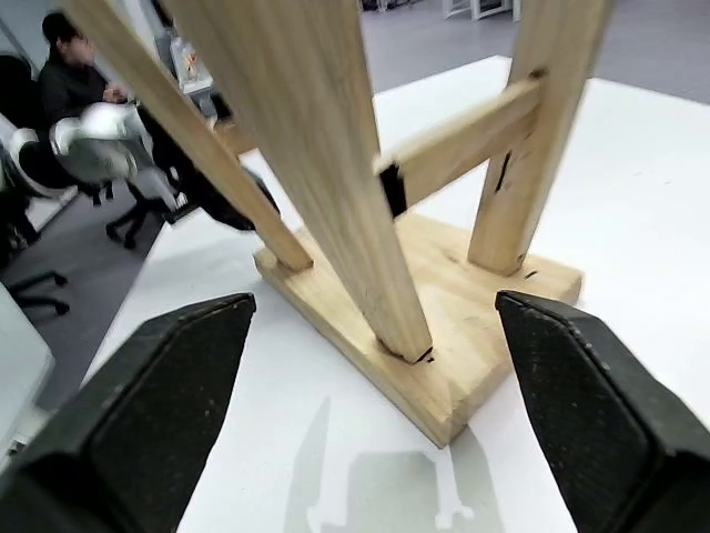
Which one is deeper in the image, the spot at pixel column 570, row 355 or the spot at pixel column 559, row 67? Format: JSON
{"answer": "spot at pixel column 559, row 67"}

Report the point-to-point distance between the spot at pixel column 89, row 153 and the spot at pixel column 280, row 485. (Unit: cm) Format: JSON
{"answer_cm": 38.0}

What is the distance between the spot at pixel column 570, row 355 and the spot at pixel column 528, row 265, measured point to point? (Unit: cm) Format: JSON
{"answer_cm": 18.2}

